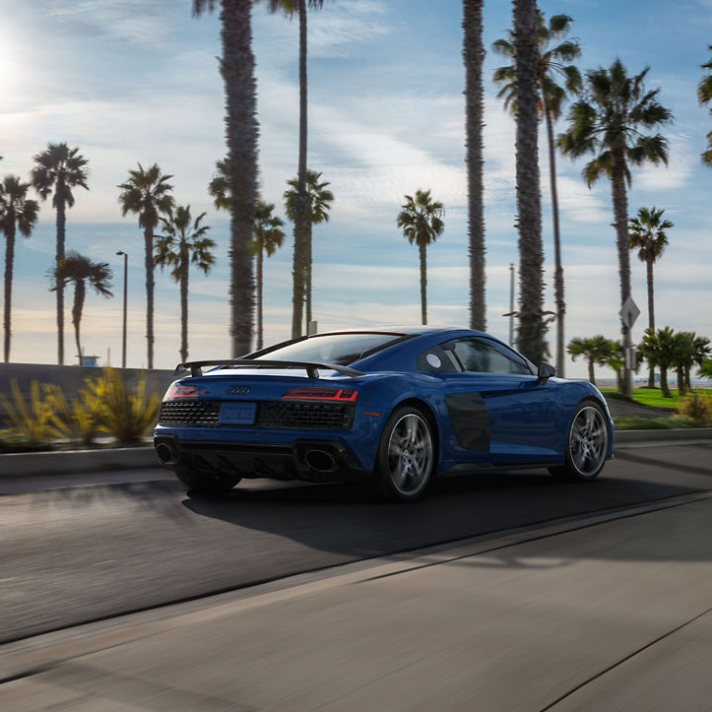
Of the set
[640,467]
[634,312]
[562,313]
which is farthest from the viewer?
[562,313]

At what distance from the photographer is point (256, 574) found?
4.68 m

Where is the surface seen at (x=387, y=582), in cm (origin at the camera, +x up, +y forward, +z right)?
(-104, 452, 14)

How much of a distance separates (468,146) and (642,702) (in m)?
21.2

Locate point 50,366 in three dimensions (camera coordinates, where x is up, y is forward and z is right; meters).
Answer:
(-0.21, 19.33, -5.99)

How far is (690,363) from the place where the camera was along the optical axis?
2362 inches

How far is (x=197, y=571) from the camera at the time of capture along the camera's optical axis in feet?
15.5

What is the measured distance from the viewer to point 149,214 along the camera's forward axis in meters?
60.5

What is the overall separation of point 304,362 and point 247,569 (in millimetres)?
2200

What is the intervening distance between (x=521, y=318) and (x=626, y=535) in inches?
543

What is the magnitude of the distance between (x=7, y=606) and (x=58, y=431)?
6.83m

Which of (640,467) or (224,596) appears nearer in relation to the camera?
(224,596)

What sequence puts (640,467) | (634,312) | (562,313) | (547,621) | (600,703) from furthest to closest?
(562,313)
(634,312)
(640,467)
(547,621)
(600,703)

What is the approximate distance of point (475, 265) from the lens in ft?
75.9

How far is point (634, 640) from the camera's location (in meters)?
3.60

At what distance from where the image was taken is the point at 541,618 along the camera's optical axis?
3.90 meters

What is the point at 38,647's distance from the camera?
3.46 meters

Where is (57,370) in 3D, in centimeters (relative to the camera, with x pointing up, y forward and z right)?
(-29, 1920, -581)

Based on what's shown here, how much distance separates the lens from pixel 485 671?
3.22 metres

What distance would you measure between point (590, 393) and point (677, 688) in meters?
6.08

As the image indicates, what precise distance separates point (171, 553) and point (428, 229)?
5932 centimetres

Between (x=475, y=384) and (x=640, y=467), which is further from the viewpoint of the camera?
(x=640, y=467)

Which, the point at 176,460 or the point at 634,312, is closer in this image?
the point at 176,460
